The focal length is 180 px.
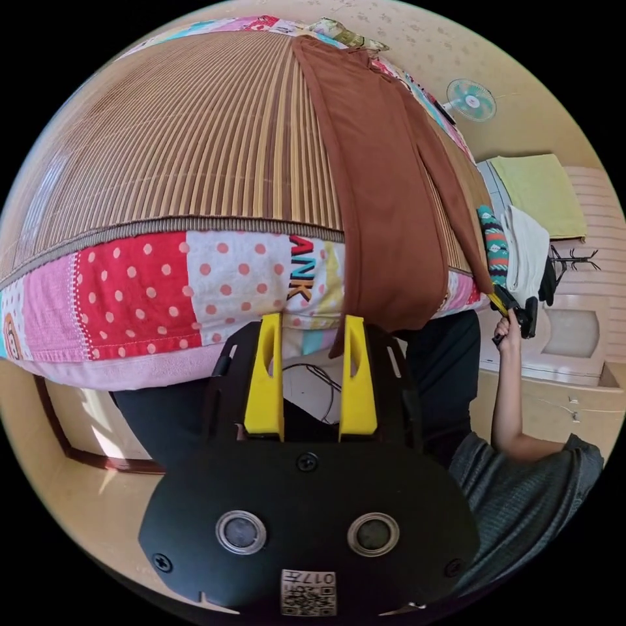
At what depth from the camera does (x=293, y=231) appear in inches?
6.95

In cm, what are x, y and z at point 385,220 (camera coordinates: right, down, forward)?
(10.5, -15.1, 24.2)

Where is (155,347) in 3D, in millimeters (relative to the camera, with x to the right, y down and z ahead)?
(-153, 25, 134)

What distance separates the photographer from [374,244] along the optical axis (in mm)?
231

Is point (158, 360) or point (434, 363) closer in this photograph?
point (158, 360)

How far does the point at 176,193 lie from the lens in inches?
4.62

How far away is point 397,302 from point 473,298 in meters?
0.446

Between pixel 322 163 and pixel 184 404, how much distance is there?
33.1 cm

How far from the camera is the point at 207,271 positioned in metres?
0.144

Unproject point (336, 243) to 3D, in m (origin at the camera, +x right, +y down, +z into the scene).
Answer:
(0.024, -0.091, 0.207)

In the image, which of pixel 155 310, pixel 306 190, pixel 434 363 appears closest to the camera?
pixel 155 310

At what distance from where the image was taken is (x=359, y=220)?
0.707 ft

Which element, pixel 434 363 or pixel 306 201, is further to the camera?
pixel 434 363

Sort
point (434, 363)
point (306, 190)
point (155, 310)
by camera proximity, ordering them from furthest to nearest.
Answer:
1. point (434, 363)
2. point (306, 190)
3. point (155, 310)

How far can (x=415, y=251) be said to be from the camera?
0.277 metres

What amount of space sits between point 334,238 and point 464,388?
605mm

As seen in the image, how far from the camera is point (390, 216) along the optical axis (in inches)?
9.75

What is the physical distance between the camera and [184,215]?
0.124m

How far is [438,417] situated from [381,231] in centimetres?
54.0

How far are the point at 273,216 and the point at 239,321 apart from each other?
113mm

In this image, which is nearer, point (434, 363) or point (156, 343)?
point (156, 343)

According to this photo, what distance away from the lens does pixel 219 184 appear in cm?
13.7

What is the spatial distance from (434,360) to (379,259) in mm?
463
